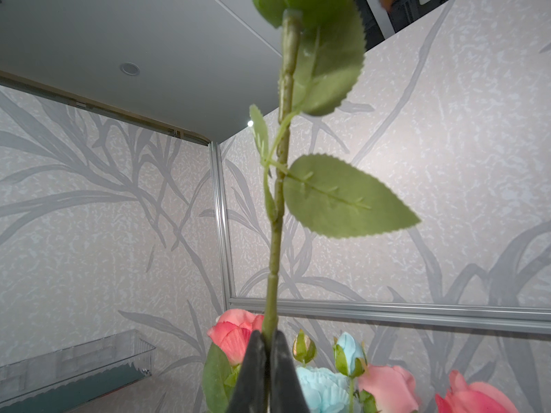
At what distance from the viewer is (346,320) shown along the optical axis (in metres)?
0.577

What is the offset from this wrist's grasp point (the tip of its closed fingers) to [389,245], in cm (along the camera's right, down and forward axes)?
(25.8, 3.1, 43.6)

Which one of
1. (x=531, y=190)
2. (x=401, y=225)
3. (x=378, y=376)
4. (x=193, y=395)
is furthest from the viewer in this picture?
(x=193, y=395)

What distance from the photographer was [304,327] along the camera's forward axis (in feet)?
2.118

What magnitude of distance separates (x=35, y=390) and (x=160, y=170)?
536 mm

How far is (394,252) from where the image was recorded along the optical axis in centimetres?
52.4

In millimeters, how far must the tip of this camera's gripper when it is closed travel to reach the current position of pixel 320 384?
157

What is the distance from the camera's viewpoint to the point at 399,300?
0.513 m

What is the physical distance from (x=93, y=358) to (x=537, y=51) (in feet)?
3.331

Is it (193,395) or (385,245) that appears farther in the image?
(193,395)

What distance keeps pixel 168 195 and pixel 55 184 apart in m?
0.270

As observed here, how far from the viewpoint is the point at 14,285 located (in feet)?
1.417

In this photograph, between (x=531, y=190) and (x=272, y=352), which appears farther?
(x=531, y=190)

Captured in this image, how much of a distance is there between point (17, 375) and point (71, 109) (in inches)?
21.65

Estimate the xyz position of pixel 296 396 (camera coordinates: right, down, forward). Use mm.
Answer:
(6, 47, 62)

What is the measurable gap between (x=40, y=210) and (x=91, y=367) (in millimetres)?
340

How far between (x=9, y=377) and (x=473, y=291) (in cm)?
87.0

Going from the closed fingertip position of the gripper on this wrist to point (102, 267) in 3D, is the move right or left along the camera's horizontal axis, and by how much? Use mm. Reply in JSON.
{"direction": "left", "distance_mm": 421}

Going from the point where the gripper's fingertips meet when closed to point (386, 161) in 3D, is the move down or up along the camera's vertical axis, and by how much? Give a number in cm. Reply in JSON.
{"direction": "up", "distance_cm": 14.6}

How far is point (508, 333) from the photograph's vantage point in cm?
41.4

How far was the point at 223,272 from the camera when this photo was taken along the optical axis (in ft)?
2.677

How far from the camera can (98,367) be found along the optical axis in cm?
48.2

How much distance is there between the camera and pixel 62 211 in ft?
1.674

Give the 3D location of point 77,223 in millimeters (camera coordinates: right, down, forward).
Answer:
(-472, 38, 529)

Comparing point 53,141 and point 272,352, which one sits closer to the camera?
point 272,352

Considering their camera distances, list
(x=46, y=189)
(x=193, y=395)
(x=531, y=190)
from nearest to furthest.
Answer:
(x=531, y=190), (x=46, y=189), (x=193, y=395)

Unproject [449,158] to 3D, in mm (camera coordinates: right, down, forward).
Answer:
(339, -87, 474)
